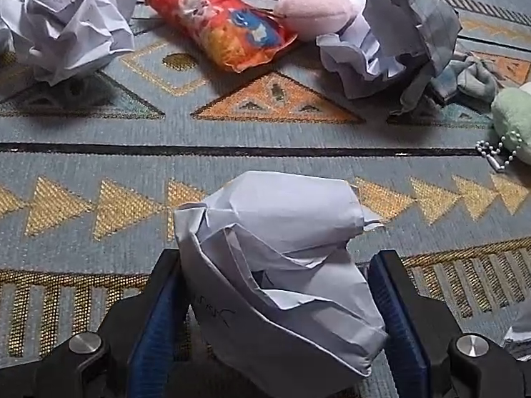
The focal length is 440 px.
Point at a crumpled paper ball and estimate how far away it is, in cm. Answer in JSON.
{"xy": [281, 285], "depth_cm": 9.4}
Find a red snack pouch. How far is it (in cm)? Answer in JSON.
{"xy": [221, 21], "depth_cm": 20.8}
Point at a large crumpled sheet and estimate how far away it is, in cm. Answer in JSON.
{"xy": [389, 35], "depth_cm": 19.0}
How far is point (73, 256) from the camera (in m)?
0.131
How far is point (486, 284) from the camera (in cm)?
15.6
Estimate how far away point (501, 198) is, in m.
0.194
